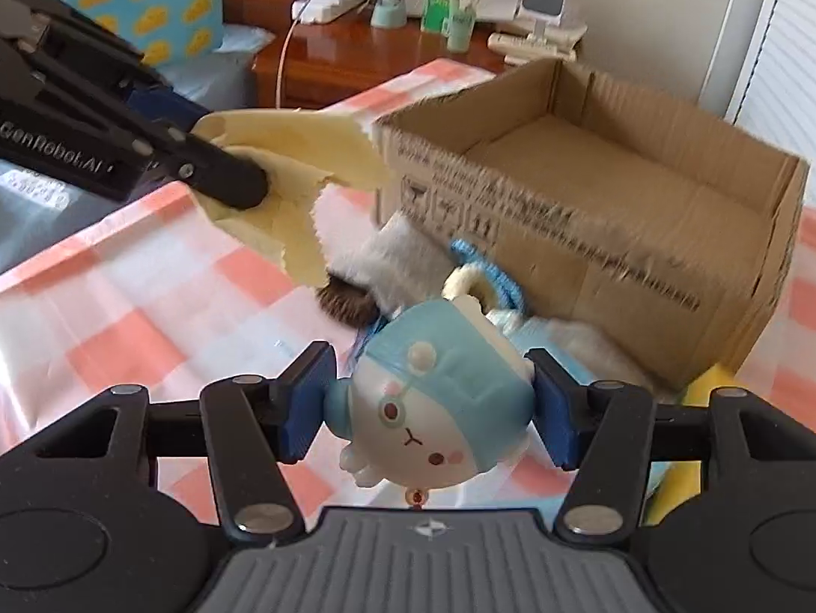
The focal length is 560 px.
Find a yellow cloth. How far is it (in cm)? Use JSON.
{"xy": [305, 151], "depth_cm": 20.7}
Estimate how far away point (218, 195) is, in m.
0.173
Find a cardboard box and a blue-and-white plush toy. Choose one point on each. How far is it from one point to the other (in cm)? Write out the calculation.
Cardboard box: pixel (642, 219), depth ≈ 38.8 cm
Blue-and-white plush toy: pixel (434, 405), depth ≈ 11.5 cm
Offset in the image plane ≈ 15.9 cm
Depth offset = 38.8 - 11.5 = 27.3 cm
Straight-line distance = √(offset in the image plane² + depth offset²) = √(15.9² + 27.3²) = 31.6 cm
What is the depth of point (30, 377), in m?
0.235
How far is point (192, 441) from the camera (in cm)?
9.2
